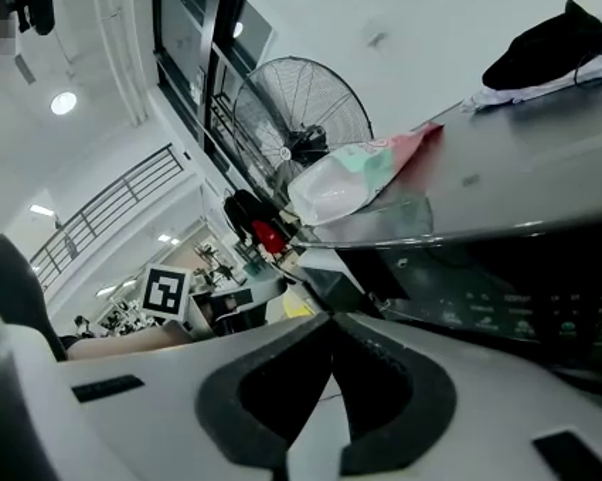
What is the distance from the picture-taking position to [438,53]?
46.1 cm

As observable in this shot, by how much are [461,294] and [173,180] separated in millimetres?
5678

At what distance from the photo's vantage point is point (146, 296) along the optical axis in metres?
0.245

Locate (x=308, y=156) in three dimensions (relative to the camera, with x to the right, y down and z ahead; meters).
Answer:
(0.026, -0.381, 0.924)

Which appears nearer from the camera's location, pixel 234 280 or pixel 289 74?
pixel 289 74

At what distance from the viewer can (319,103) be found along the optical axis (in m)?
0.752

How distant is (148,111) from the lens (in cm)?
416.9

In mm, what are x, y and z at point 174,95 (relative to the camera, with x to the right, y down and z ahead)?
(-2655, -2817, 3510)

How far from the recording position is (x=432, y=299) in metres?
0.147

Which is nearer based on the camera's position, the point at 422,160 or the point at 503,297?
the point at 503,297

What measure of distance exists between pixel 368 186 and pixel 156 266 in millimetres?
284

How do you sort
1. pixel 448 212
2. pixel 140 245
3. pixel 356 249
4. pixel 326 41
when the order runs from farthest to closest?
pixel 140 245
pixel 326 41
pixel 356 249
pixel 448 212

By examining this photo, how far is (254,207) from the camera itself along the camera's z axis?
3.286 metres

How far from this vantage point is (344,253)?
0.715 ft

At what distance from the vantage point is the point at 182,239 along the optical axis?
5.099 meters

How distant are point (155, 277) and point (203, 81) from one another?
9.288 feet

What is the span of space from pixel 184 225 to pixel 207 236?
0.688m

